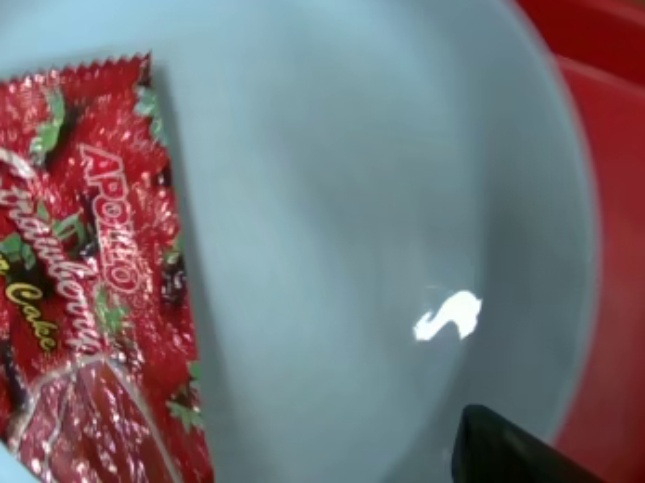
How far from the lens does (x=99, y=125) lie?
12.4 cm

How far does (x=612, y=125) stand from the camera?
0.184 meters

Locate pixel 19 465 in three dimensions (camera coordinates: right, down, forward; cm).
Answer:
(-7.4, 5.5, 13.8)

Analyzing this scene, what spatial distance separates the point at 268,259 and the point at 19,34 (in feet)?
0.258

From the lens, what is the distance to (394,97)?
0.517ft

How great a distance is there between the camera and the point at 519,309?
0.170 metres

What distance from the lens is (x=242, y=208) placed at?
5.85 inches

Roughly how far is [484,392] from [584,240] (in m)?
0.047

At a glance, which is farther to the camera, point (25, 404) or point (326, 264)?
point (326, 264)

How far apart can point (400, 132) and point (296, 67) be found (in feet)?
0.106

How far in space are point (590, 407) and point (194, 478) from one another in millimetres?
124

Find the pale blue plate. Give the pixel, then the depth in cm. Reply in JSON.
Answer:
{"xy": [365, 205], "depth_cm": 16.0}

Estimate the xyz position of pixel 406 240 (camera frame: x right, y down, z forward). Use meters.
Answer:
(0.021, 0.000, 0.166)

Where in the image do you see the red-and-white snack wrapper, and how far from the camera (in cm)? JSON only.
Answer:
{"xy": [58, 281], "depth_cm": 12.3}

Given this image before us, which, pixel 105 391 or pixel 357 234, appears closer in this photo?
pixel 105 391

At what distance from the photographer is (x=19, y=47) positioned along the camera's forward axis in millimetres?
123

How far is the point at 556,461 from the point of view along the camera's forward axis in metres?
0.079

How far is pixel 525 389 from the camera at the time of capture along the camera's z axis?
169 millimetres

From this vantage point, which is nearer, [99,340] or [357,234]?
[99,340]
